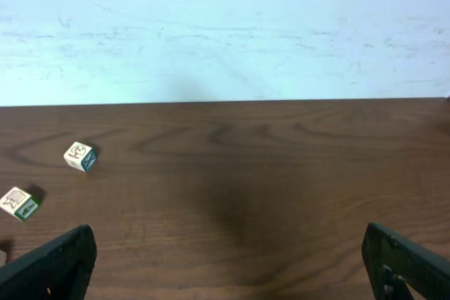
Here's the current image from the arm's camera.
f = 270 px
whats the distance to the ball block located at 17,202 from the gripper fingers

38.1 cm

